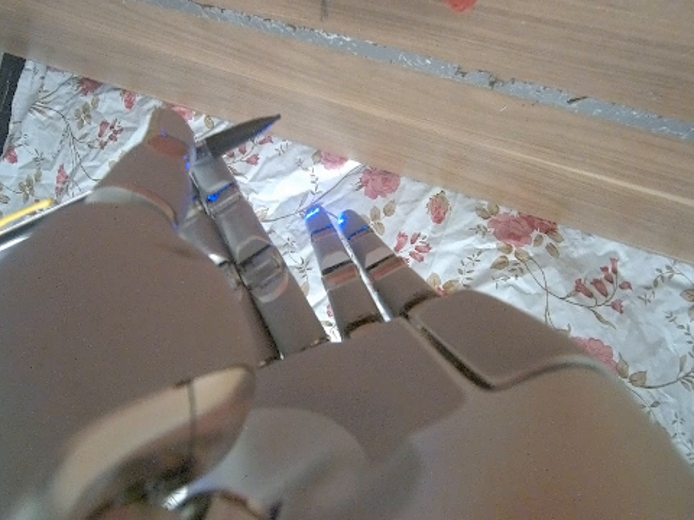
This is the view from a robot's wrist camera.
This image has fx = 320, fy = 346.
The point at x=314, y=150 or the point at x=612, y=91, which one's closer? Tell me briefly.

The point at x=612, y=91 is closer.

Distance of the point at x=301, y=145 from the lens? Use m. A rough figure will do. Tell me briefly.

Depth: 0.54 metres.

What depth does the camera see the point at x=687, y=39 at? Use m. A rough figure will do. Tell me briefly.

Close to 0.20 metres.

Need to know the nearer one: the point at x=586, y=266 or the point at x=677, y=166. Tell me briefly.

Should be the point at x=677, y=166.

